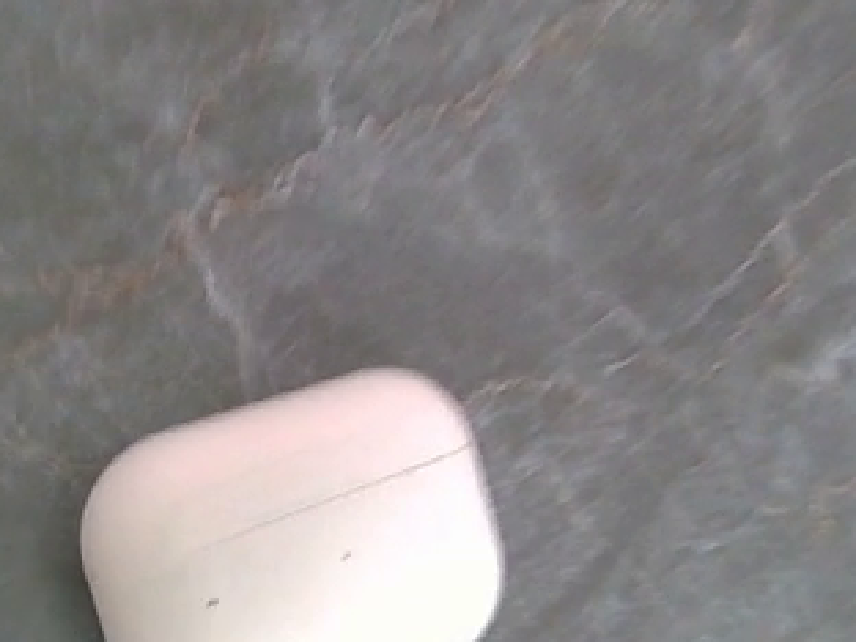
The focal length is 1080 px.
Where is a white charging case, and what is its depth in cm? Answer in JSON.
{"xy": [289, 561], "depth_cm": 14.0}
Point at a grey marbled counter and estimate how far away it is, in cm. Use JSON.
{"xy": [766, 80], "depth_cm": 24.6}
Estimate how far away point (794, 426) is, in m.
0.230
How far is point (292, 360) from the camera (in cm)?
16.8
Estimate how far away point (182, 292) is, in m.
0.161
